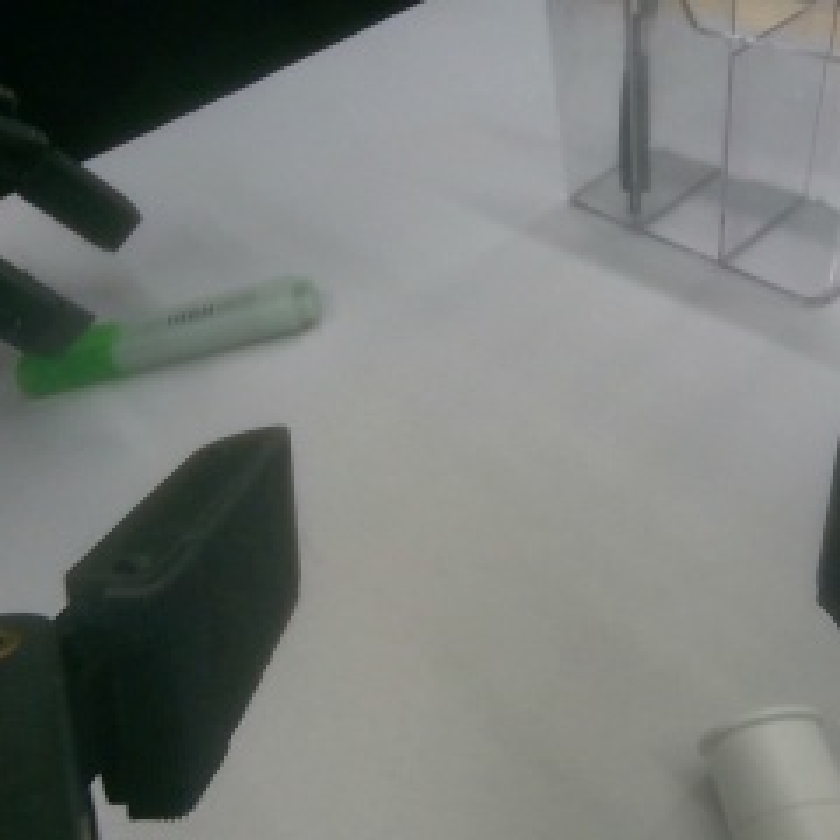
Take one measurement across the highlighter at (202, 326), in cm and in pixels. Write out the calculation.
Actual span: about 12.1 cm
Edge pixels: (19, 373), (318, 298)
Apparent span = sqrt((318 - 19)^2 + (373 - 298)^2) = 308 px
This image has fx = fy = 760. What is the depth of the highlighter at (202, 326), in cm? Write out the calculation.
Depth = focal length * actual span / apparent span = 760 * 12.1 / 308 = 29.9 cm
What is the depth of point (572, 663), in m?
0.195
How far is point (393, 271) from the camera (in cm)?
32.5
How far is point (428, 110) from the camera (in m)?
0.426
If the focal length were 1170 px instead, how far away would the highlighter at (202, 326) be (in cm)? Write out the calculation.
Depth = focal length * actual span / apparent span = 1170 * 12.1 / 308 = 46.0 cm
